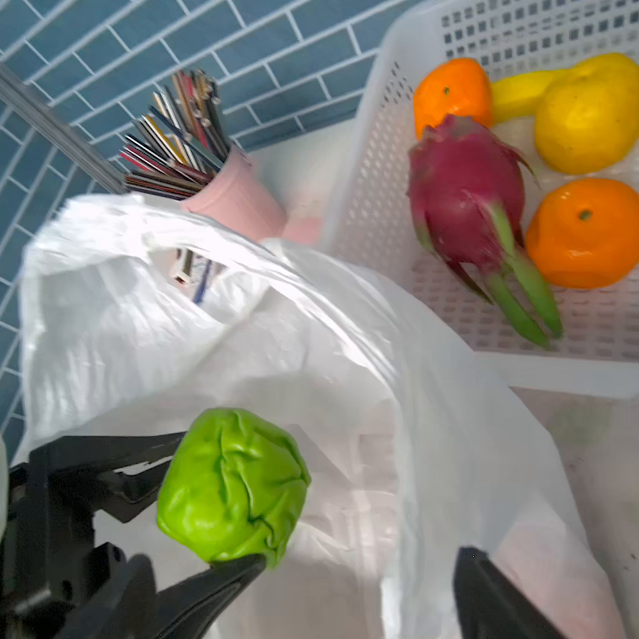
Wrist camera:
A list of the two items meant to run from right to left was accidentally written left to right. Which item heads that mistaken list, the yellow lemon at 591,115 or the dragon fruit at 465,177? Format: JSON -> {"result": "the dragon fruit"}
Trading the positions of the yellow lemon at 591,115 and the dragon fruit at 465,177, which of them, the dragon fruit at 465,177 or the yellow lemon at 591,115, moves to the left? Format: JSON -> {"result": "the yellow lemon"}
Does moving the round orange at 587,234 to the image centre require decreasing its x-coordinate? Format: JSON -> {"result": "yes"}
